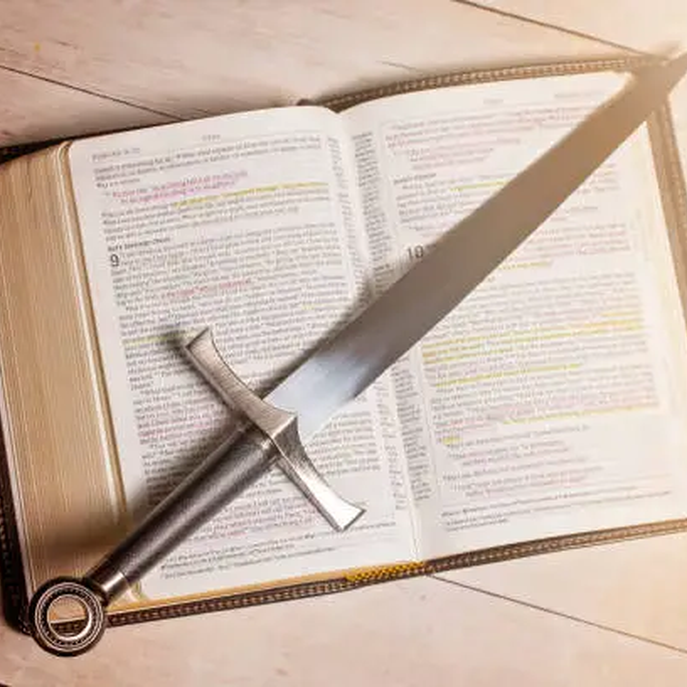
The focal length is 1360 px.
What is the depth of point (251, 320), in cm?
59.7
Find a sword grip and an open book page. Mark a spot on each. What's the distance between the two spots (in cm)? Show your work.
Sword grip: at (152, 539), depth ≈ 54.7 cm
Open book page: at (261, 310), depth ≈ 59.7 cm
Difference in the image plane ≈ 10.2 cm
Depth difference = 59.7 - 54.7 = 5.0 cm
Distance = √(difference in the image plane² + depth difference²) = √(10.2² + 5.0²) = 11.4 cm
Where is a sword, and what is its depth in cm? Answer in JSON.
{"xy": [342, 367], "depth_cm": 57.8}
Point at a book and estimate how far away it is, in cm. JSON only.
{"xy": [298, 266], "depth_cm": 59.7}
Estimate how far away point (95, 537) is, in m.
0.597
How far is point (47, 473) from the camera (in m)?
0.601
